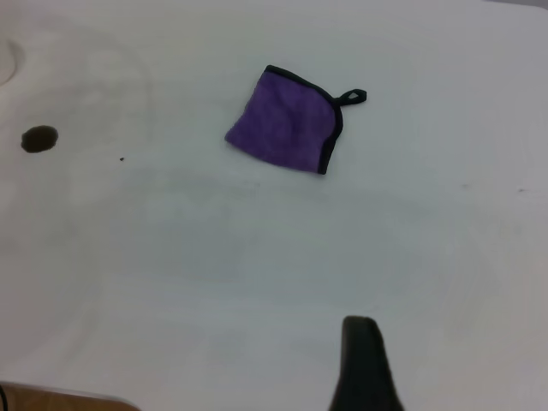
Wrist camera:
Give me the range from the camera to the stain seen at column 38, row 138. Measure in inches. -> 23.3 inches.
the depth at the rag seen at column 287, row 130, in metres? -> 0.589 metres.
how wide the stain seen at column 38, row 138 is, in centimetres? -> 4.0 centimetres.
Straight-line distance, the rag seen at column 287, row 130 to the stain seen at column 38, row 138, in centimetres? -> 28.0 centimetres.
